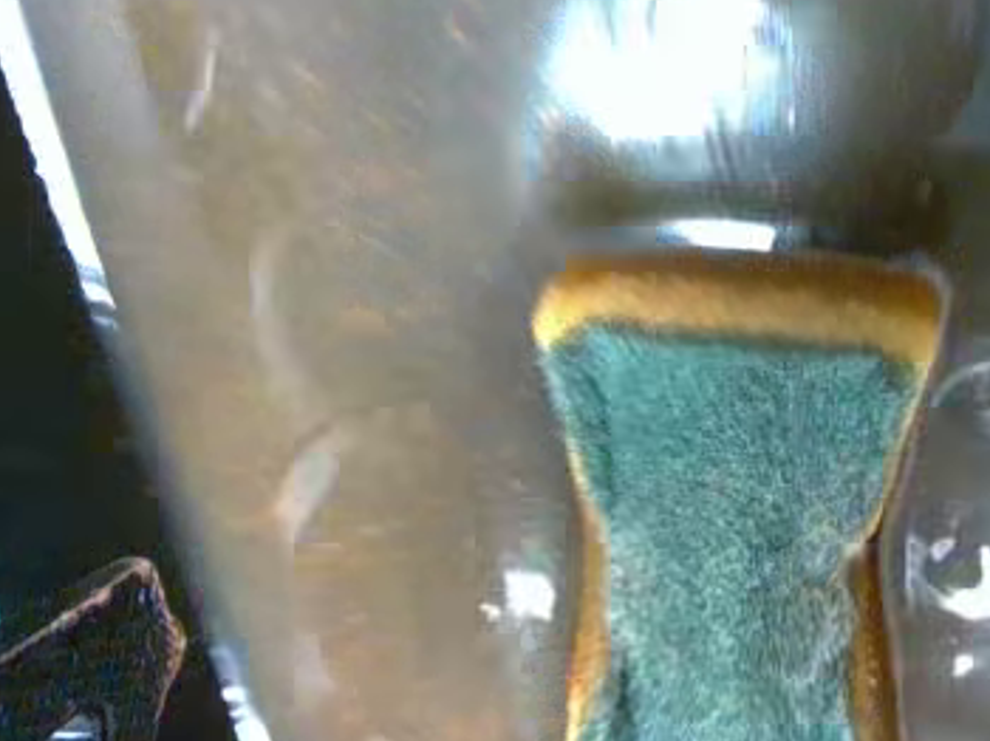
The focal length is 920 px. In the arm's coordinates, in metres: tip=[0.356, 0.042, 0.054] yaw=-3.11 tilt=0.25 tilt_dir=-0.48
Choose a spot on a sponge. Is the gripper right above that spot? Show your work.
Sponge: at (734, 363)
Where the gripper would land: (659, 454)
Gap right in the image: about 0.009 m
Gap up in the image: about 0.015 m
Image right, in the arm's axes = (cos(yaw), sin(yaw)) = (cos(-3.11), sin(-3.11)) = (-1.000, -0.032)
Image up, in the arm's axes = (-sin(yaw), cos(yaw)) = (0.032, -1.000)
Move = gap right * image right + gap up * image up = 0.009 * (-1.000, -0.032) + 0.015 * (0.032, -1.000) = (-0.009, -0.015) m
New position = tip + move = (0.356, 0.042) + (-0.009, -0.015) = (0.347, 0.027) m
Length of the move = sqrt((-0.009)^2 + (-0.015)^2) = 0.017 m
Lined up (within 0.02 m)? 0.017 < 0.02, so yes
